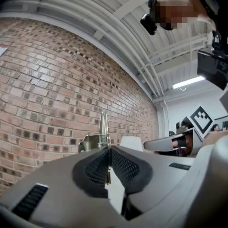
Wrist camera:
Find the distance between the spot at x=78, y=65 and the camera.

0.512 metres

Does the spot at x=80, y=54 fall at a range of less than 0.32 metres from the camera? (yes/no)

No

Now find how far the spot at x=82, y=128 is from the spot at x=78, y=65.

0.597 metres

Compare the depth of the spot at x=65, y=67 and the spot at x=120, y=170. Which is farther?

The spot at x=65, y=67

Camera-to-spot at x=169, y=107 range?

2.445 metres

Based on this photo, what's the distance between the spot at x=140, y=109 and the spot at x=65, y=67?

1.384 metres

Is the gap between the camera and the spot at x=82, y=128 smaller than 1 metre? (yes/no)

Yes

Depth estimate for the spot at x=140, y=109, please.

1.367 metres

